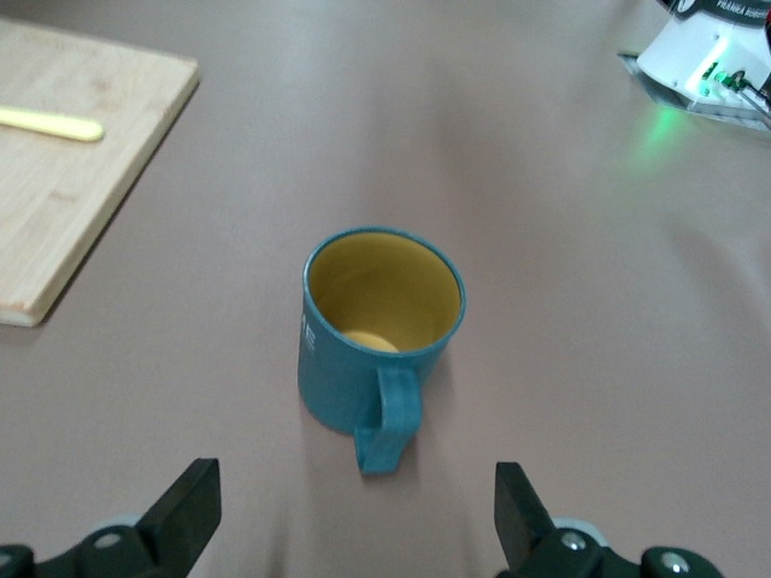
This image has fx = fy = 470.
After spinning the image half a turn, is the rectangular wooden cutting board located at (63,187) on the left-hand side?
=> no
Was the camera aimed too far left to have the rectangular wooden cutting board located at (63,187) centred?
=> no
